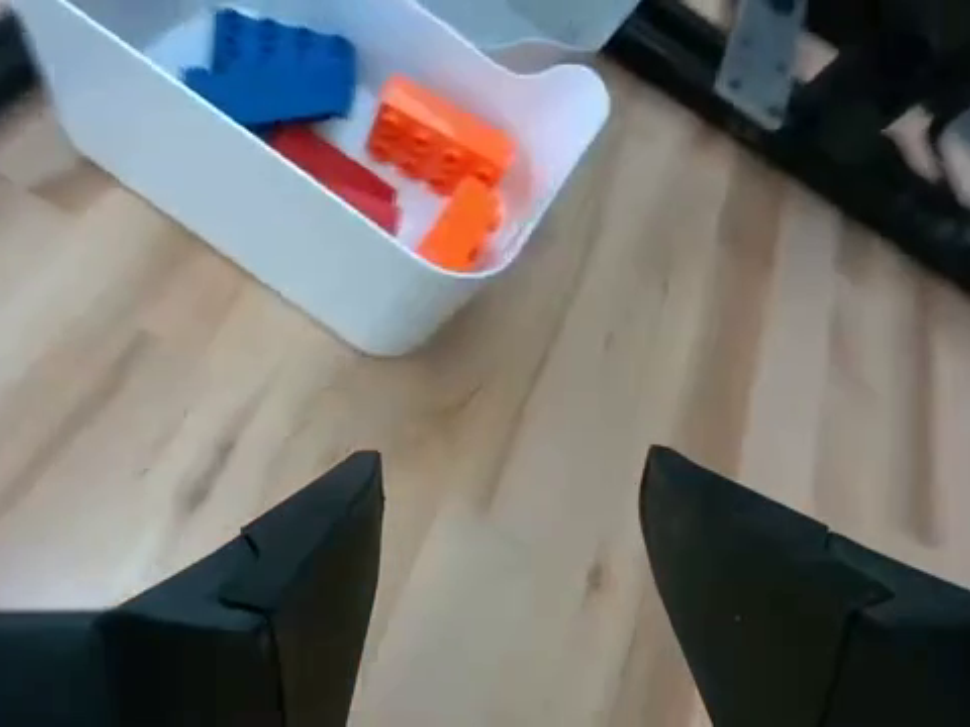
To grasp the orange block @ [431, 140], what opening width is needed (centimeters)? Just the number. 3.6
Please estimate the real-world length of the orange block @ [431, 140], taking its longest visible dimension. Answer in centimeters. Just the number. 6.2
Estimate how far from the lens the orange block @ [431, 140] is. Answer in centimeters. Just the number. 29.5
